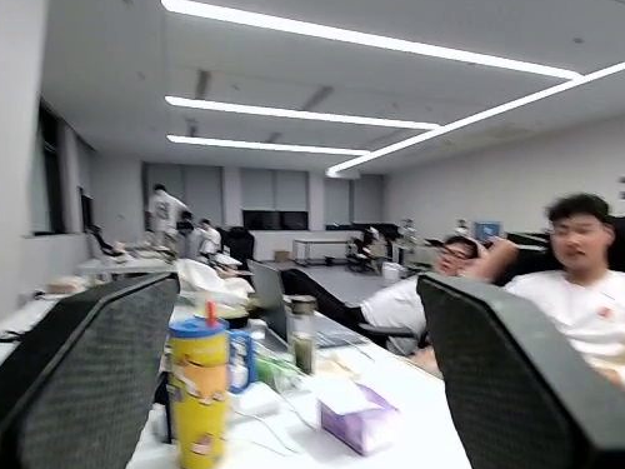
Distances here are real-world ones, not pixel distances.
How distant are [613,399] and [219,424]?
0.565 m

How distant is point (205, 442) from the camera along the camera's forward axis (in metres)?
0.512

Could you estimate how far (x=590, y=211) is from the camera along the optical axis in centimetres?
127.7

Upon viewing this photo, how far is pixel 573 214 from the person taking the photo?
1.296m

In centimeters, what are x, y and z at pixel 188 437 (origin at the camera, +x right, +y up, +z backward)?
(-17.5, -28.5, -50.9)

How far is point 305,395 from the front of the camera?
75.3cm

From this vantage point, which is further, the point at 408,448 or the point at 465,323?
the point at 408,448

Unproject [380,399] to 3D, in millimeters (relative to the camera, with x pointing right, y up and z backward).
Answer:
(113, -275, -620)

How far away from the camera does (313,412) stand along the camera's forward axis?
0.688 metres

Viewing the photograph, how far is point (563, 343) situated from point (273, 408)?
2.331 ft

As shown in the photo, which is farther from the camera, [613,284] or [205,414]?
[613,284]

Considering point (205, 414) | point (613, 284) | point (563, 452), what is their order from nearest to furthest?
point (563, 452) → point (205, 414) → point (613, 284)

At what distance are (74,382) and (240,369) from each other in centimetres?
71.1

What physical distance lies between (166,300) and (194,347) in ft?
1.502

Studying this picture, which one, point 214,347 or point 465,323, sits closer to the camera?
point 465,323

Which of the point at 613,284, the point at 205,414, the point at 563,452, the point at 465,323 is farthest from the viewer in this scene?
the point at 613,284

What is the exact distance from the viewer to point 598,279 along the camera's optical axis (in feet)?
4.137

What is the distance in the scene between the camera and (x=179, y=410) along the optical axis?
509 mm

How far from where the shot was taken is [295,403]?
72.1cm

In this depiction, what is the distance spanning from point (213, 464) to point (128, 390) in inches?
21.58

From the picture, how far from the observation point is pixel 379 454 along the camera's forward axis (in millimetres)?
560

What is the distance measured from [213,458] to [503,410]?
0.568 metres

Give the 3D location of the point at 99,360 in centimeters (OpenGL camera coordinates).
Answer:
(-3.7, -2.2, -6.2)
